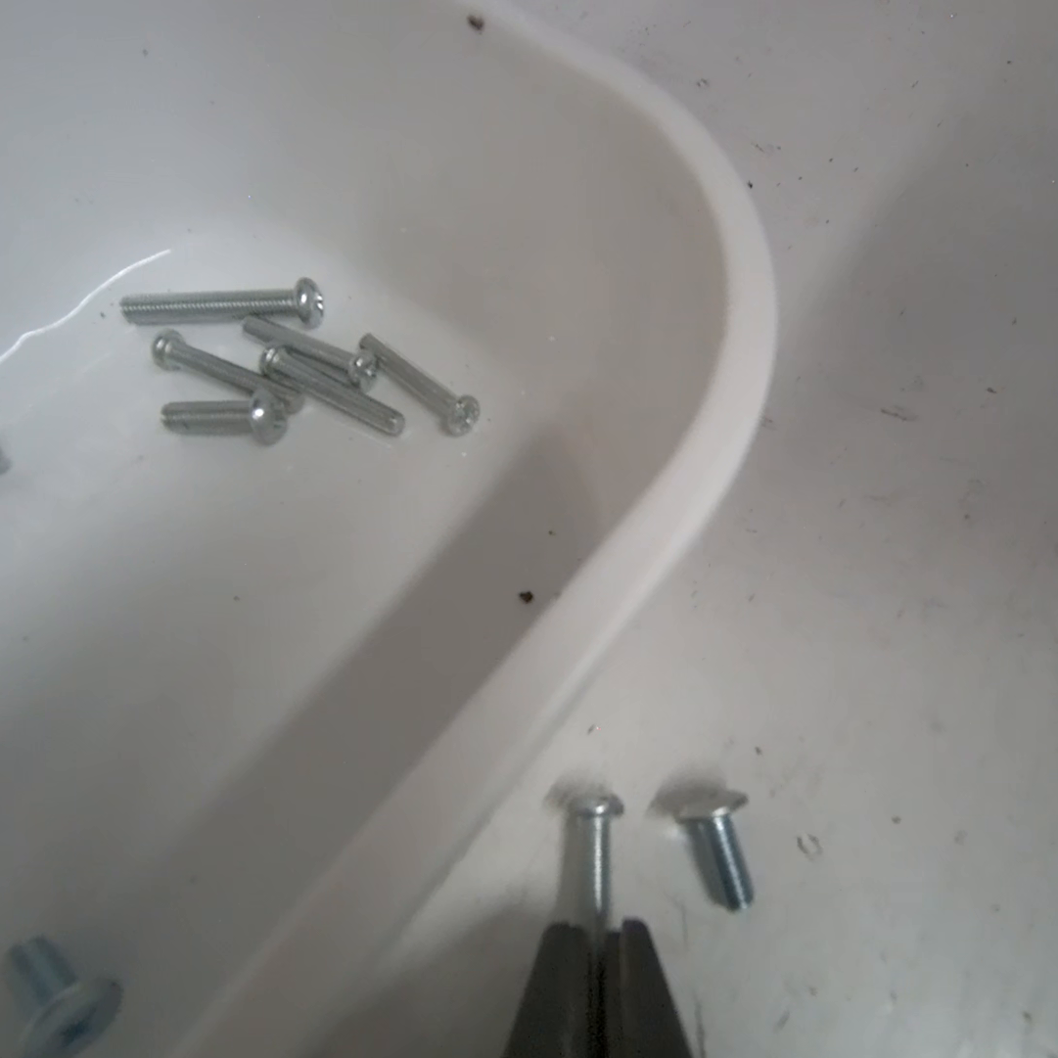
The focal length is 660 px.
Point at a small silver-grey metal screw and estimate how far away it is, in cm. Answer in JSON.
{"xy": [70, 1009], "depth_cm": 9.3}
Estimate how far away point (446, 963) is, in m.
0.095
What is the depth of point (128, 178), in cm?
14.2
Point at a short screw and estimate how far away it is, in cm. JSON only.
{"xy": [710, 809], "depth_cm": 10.6}
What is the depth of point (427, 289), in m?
0.138
